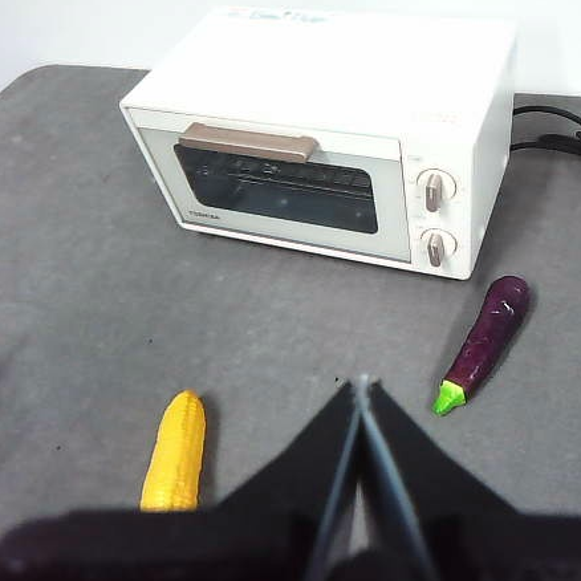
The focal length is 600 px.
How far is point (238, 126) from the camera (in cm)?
56.3
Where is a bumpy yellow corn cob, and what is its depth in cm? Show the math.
Position in the image: (171, 486)
Edges: (154, 449), (202, 454)
Apparent span = √((202 − 154)² + (454 − 449)²) = 48 px
Physical span ≈ 4.1 cm
Distance = focal length × physical span ÷ apparent span = 600 × 4.1 ÷ 48 = 51.2 cm
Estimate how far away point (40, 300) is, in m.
0.708
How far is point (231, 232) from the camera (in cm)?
70.8
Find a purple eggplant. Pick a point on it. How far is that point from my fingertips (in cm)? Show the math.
Where the fingertips would meet: pixel (365, 394), depth ≈ 13.4 cm
Purple eggplant: pixel (502, 315), depth ≈ 57.8 cm
Ahead = object depth − fingertip depth = 57.8 − 13.4 = 44.4 cm
Right of the fingertips ≈ 13.1 cm
Down from the fingertips ≈ 0.9 cm
Distance = √(ahead² + right² + down²) = √(44.4² + 13.1² + 0.9²) = 46.3 cm
